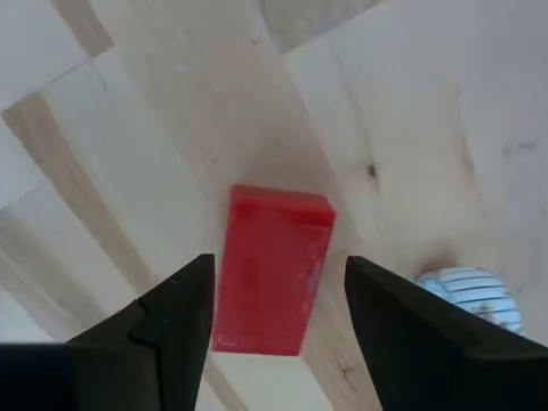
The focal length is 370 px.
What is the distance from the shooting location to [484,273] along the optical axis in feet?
0.45

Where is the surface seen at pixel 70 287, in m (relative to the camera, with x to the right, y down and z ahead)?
(-0.079, 0.032, 0.137)

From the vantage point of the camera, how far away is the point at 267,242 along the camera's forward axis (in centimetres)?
12.2

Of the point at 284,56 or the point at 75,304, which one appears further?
the point at 75,304

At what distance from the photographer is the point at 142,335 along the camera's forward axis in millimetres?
60

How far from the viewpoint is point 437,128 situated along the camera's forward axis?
0.13 metres

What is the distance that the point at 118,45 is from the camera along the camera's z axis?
0.11 meters

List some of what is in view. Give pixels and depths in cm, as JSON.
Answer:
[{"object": "red block", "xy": [272, 272], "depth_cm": 12.6}]

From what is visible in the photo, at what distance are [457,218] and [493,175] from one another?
20mm

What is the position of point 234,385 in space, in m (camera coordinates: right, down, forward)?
(-0.018, 0.081, 0.165)

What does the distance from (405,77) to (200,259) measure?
8.7 cm

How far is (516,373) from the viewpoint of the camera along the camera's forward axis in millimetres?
50

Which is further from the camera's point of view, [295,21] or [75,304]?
[75,304]

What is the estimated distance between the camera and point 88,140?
0.388 ft

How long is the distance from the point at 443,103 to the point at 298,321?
9.0 cm

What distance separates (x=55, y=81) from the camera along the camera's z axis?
11.0 centimetres

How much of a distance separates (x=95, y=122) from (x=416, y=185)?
11.3cm
